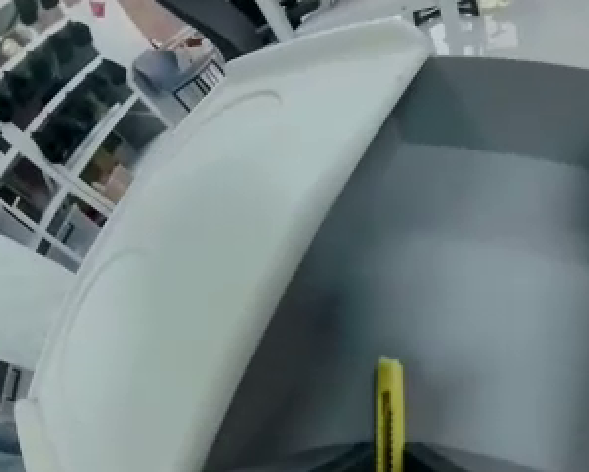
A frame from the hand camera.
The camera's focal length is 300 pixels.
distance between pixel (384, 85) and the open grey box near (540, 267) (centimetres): 10
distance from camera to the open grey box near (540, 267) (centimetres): 10
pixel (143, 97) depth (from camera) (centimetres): 252
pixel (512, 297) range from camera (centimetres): 10
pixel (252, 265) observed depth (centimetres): 9
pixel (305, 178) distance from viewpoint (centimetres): 10
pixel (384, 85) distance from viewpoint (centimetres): 11
